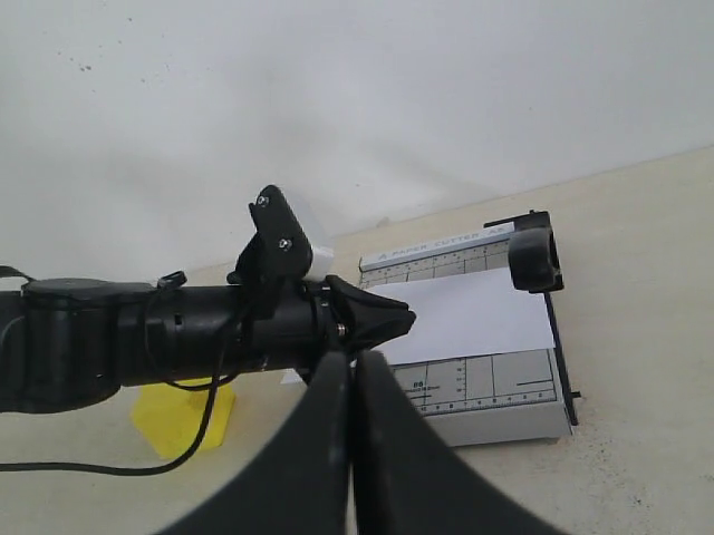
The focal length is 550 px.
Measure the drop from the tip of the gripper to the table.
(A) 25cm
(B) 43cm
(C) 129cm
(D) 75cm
A
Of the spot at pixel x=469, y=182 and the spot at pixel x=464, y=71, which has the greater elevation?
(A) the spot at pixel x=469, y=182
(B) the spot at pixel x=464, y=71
B
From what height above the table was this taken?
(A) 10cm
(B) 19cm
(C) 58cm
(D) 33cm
D
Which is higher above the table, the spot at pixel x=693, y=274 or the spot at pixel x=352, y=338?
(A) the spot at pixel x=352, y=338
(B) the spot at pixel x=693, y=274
A
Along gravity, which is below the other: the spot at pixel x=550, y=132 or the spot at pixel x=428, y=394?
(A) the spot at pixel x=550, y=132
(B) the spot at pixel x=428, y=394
B
